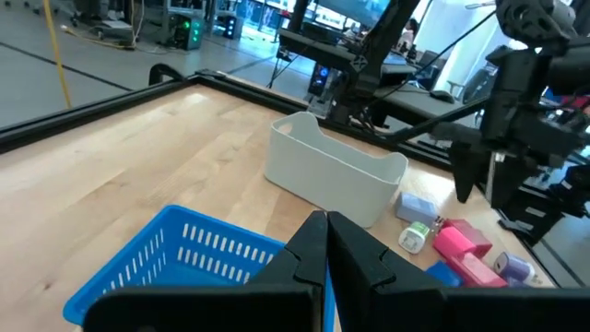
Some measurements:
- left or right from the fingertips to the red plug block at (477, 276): Right.
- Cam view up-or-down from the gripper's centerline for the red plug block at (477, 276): Down.
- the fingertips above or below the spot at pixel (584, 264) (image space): Above.
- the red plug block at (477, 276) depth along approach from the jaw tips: 0.19 m.
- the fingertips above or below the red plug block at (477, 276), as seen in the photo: Above.
